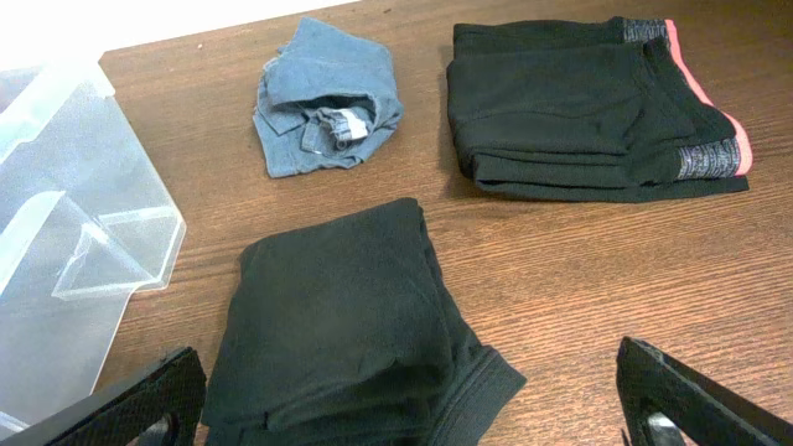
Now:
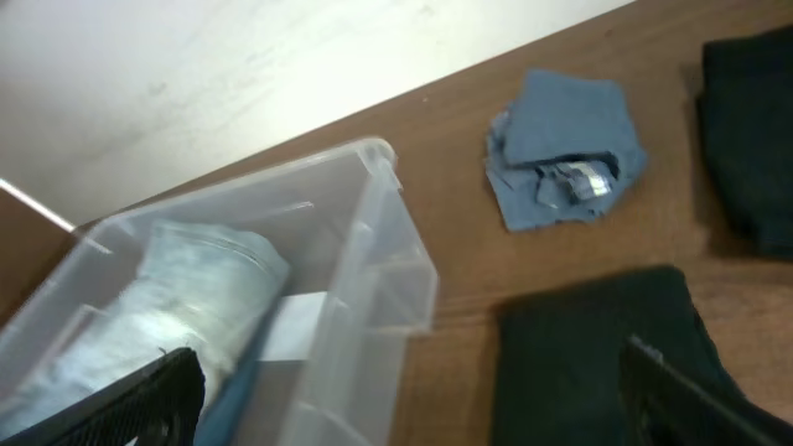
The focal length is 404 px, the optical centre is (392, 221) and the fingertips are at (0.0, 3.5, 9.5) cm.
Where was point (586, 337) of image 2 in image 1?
[326, 266]
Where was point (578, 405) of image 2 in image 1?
[308, 331]
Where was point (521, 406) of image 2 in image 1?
[248, 344]
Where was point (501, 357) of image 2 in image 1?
[234, 298]
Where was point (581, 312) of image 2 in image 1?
[325, 244]
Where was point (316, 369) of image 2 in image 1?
out of view
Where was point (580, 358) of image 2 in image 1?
[316, 286]
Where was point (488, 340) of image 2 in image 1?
[232, 287]
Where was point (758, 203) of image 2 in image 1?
[478, 145]
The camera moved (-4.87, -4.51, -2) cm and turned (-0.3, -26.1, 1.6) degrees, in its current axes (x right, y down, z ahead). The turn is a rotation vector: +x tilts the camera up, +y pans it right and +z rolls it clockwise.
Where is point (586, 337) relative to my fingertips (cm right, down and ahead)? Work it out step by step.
Match in image 1: (326, 266)
Lens distortion: small
Corrected for the turn = (326, 266) rotated by (0.3, 26.1, -1.6) degrees = (515, 264)
Shift in y = 264 - 337 = -73 px
Pixels from centre = 264 - 221 = 43 px
Depth = (focal length * move down - pixels from centre * move ahead) / shift = (404 * (-4.51) - 43 * (-2)) / (-73) = (-1822.04 - (-86)) / (-73) = -1736.04 / (-73) = 23.8 cm
Right of the camera ~ 11.5 cm
Down from the camera ~ 6.9 cm
From the fingertips = (right, down, depth) - fingertips = (11.5, 6.9, 23.8) - (0.0, 3.5, 9.5) = (11.5, 3.4, 14.3) cm
Between the fingers? no
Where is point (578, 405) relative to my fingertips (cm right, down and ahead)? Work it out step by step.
Match in image 1: (308, 331)
Lens distortion: small
Corrected for the turn = (308, 331) rotated by (0.3, 26.1, -1.6) degrees = (499, 330)
Shift in x = 499 - 578 = -79 px
Pixels from centre = 499 - 392 = 107 px
Depth = (focal length * move right - pixels from centre * move ahead) / shift = (404 * (-4.87) - 107 * (-2)) / (-79) = (-1967.48 - (-214)) / (-79) = -1753.48 / (-79) = 22.2 cm
Right of the camera ~ 10.4 cm
Down from the camera ~ 10.3 cm
From the fingertips = (right, down, depth) - fingertips = (10.4, 10.3, 22.2) - (0.0, 3.5, 9.5) = (10.4, 6.8, 12.7) cm
Between the fingers? no
